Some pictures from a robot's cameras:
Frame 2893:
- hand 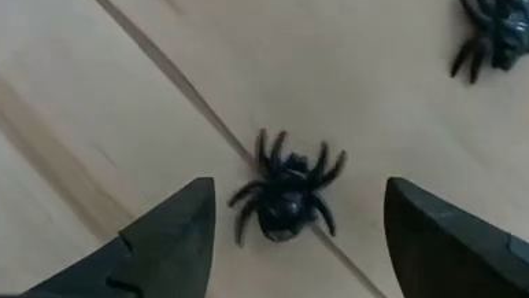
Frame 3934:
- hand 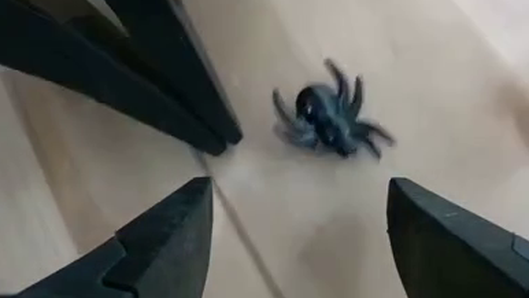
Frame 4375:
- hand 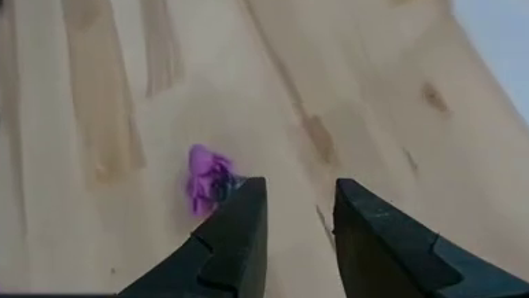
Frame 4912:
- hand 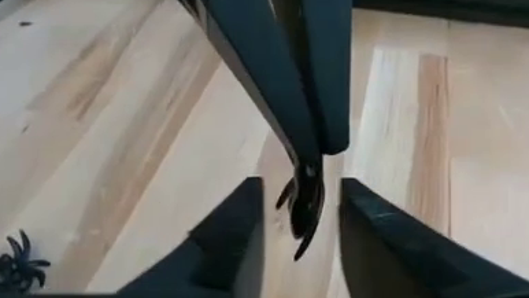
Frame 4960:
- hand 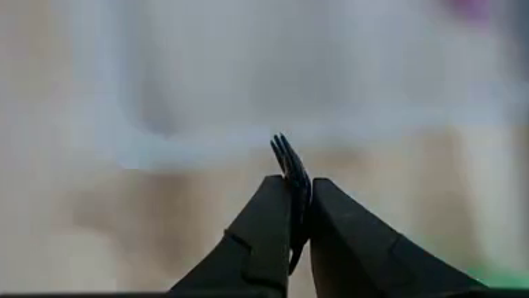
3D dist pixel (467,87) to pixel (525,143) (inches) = 2.2
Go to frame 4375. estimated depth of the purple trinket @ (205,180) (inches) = 9.7
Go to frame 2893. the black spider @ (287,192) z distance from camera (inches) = 4.6
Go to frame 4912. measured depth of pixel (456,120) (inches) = 9.0
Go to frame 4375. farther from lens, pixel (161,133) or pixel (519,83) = pixel (161,133)
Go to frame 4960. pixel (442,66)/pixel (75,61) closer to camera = pixel (75,61)
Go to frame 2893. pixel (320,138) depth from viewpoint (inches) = 4.6
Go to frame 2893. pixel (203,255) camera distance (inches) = 3.7
